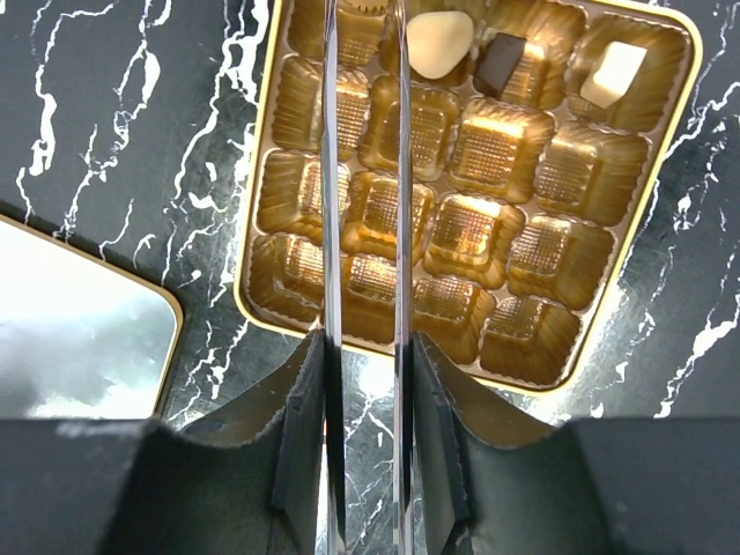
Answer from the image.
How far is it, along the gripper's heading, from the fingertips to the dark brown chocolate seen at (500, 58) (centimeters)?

13.7

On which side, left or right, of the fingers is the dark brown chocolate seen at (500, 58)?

right

